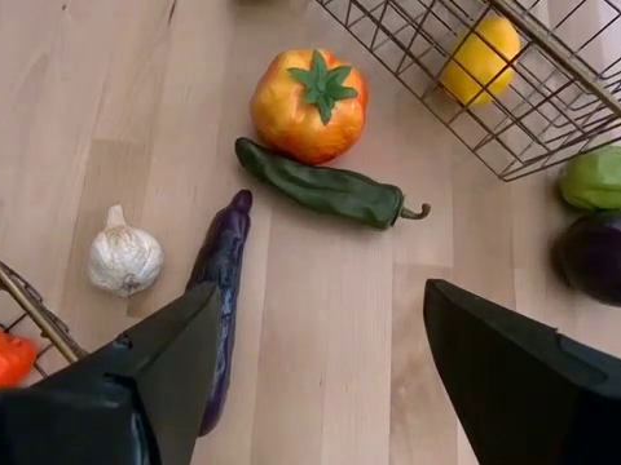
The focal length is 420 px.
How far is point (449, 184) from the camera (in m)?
0.335
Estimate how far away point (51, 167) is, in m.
0.313
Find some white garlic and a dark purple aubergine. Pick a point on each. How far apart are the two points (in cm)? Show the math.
White garlic: at (127, 252), depth ≈ 26.0 cm
Dark purple aubergine: at (619, 257), depth ≈ 28.1 cm
Difference across the image ≈ 32.4 cm
Depth difference = 28.1 - 26.0 = 2.1 cm
Straight-line distance = √(difference across the image² + depth difference²) = √(32.4² + 2.1²) = 32.5 cm
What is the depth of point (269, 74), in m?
0.290
